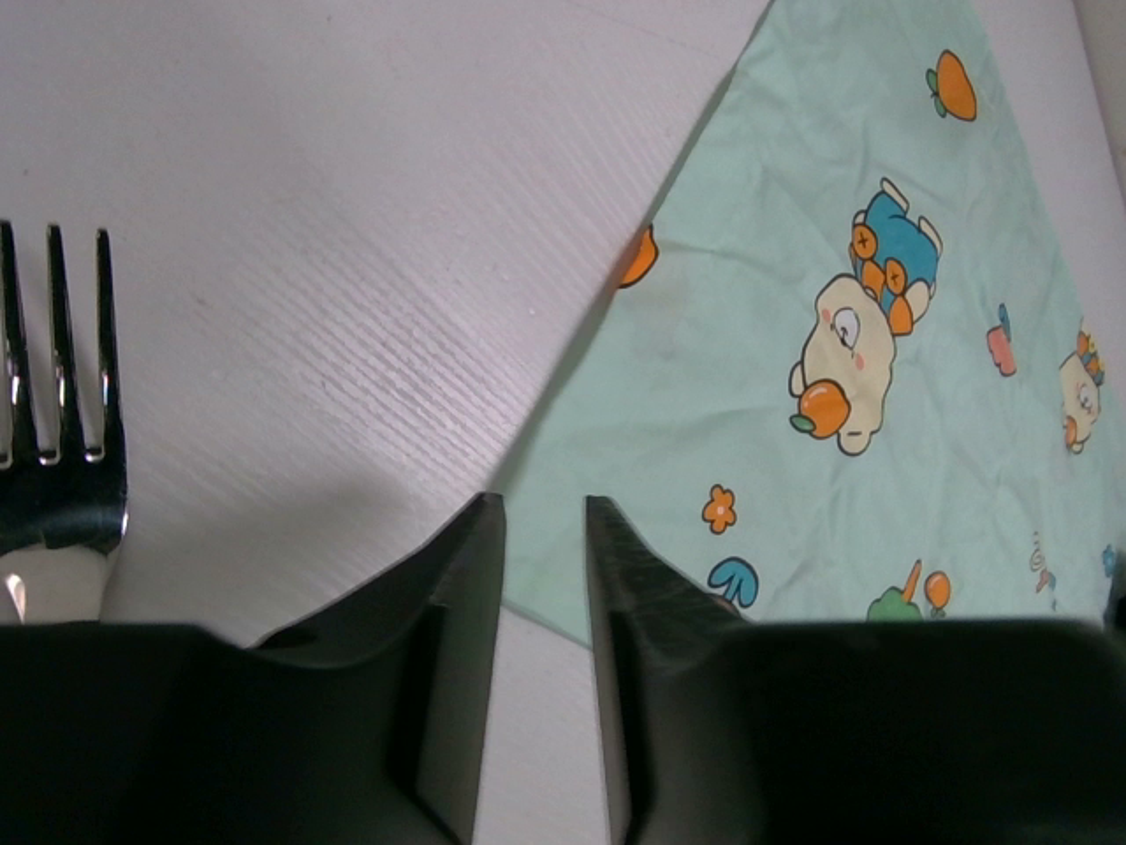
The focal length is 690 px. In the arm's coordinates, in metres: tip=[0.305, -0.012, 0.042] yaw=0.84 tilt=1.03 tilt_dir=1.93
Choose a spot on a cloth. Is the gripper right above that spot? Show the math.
Cloth: pixel (838, 400)
Spot straight below the gripper: (462, 492)
Gap right in the picture ≈ 0.171 m
Gap up in the picture ≈ 0.024 m
Picture right, in the arm's axes = (cos(yaw), sin(yaw)) = (cos(0.84), sin(0.84)) = (0.667, 0.745)
Picture up, in the arm's axes = (-sin(yaw), cos(yaw)) = (-0.745, 0.667)
Move = gap right × picture right + gap up × picture up = 0.171 × (0.667, 0.745) + 0.024 × (-0.745, 0.667) = (0.096, 0.143) m
Goal = tip + move = (0.305, -0.012) + (0.096, 0.143) = (0.401, 0.131) m
Length of the move = √(0.096² + 0.143²) = 0.172 m
Lined up (within 0.02 m)? 0.172 ≥ 0.02, so no
